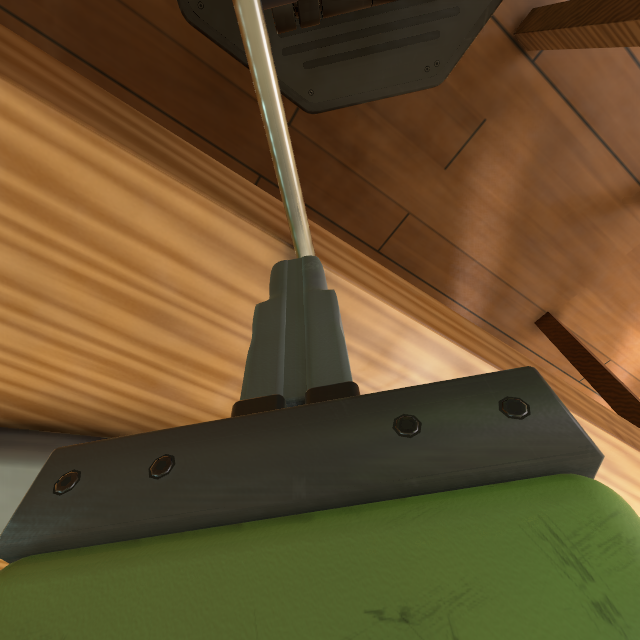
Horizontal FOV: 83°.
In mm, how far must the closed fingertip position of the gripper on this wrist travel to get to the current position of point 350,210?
830

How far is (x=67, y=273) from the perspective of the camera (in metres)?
0.191

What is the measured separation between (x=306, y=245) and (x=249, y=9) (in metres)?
0.092

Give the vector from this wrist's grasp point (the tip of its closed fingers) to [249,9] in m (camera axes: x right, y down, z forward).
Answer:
(-0.017, -0.096, -0.025)

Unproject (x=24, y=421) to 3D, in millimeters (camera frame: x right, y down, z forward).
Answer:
(-209, 72, 255)

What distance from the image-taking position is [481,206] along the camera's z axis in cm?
94.8

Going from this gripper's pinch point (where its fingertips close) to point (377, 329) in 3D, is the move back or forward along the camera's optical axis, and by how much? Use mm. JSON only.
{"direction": "forward", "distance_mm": 72}

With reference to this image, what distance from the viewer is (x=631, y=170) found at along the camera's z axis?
0.915 meters

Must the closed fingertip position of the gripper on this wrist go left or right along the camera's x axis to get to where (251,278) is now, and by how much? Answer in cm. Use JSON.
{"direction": "left", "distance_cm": 3.0}

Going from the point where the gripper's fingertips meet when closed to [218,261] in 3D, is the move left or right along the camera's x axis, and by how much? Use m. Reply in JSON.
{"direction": "left", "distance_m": 0.047}

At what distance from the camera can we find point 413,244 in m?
1.000

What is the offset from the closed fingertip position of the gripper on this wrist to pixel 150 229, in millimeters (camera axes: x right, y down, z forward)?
(-77, -31, 27)

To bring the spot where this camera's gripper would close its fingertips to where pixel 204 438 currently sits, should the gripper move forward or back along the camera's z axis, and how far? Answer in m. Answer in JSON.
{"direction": "back", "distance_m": 0.086}

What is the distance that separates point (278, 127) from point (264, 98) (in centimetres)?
1.1

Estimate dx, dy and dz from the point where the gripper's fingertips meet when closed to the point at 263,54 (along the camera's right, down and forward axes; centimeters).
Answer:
(-1.4, -8.6, -1.8)

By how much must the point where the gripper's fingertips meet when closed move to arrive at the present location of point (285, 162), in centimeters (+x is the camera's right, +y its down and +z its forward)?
(-0.8, -5.5, 0.5)

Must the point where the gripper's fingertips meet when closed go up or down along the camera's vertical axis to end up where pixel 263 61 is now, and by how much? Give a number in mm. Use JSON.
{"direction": "up", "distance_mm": 84}

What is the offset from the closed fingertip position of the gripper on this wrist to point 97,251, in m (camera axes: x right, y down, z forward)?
(-0.107, -0.021, 0.032)

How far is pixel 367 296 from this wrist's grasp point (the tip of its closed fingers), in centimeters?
6.7
